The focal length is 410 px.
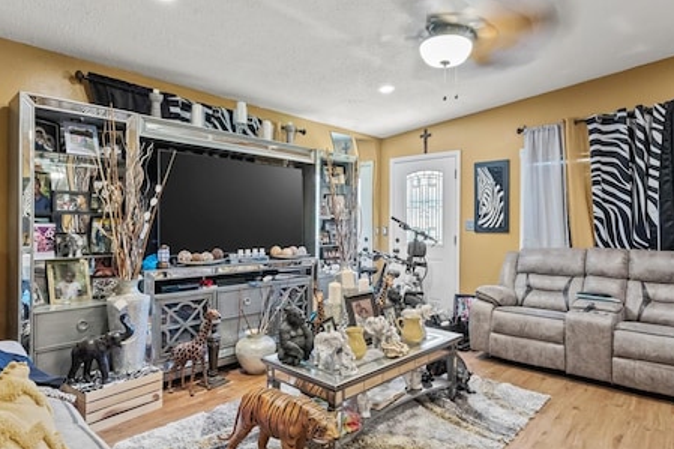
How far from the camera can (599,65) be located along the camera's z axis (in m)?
3.49

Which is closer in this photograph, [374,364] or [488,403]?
[374,364]

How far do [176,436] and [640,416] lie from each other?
9.31 ft

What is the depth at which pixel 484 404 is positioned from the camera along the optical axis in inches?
105

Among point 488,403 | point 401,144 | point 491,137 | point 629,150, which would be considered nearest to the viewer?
point 488,403

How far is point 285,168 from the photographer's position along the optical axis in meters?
4.21

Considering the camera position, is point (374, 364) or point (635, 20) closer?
point (374, 364)

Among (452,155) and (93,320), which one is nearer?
(93,320)

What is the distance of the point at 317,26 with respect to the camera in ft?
8.93

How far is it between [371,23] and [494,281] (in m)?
3.17

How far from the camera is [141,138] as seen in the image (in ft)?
10.7

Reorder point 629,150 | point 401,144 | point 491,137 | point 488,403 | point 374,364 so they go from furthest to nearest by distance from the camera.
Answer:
point 401,144 > point 491,137 > point 629,150 > point 488,403 > point 374,364

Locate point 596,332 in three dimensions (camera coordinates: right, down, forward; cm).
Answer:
(198, 82, 302)

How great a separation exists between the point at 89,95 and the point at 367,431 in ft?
9.96

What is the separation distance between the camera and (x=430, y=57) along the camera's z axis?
2.73 meters

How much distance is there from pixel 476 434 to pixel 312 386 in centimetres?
102

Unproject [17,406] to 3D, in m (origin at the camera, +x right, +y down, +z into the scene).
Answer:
(-0.74, 0.43, 1.01)

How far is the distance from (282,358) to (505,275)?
2688mm

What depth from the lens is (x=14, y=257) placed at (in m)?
2.73

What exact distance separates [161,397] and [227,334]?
0.82 m

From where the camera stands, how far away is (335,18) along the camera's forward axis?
8.63 ft

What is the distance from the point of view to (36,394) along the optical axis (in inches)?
44.4

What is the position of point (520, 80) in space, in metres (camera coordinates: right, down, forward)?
(1.73, -1.35, 3.76)
